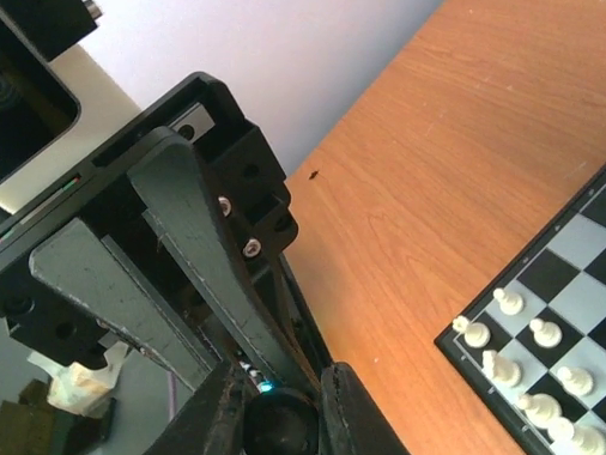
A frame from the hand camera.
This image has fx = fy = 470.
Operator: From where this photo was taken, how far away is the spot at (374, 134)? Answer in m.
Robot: 0.594 metres.
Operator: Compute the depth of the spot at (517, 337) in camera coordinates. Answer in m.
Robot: Roughly 0.330 metres.
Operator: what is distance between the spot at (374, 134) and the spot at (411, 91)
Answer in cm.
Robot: Looks like 6.8 centimetres.
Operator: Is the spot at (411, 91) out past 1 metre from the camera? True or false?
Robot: False
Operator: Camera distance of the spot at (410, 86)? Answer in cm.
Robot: Roughly 58.7 centimetres from the viewpoint.
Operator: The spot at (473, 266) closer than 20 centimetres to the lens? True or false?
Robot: False
